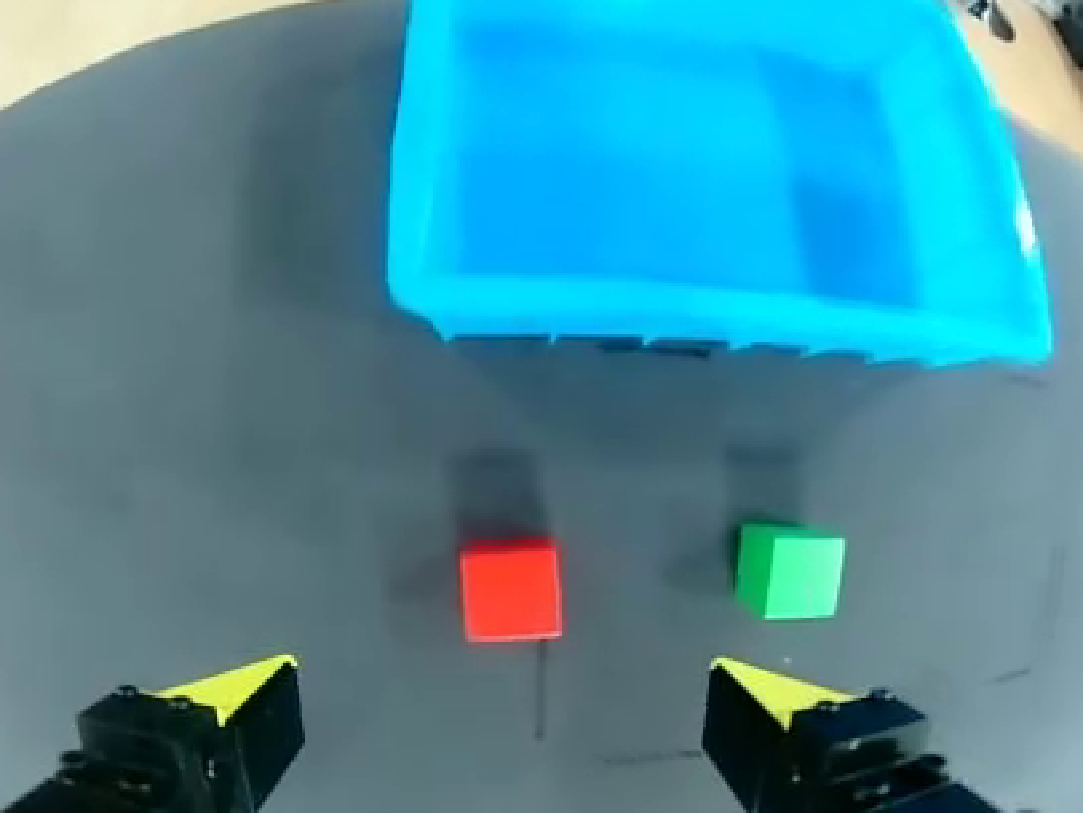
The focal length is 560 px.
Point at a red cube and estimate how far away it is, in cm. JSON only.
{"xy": [509, 589], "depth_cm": 17.2}
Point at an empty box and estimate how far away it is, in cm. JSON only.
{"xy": [707, 143], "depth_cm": 19.2}
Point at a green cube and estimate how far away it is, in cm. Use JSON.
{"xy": [790, 568], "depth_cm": 16.8}
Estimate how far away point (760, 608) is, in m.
0.173
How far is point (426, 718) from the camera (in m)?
0.200
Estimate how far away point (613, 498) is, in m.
0.198
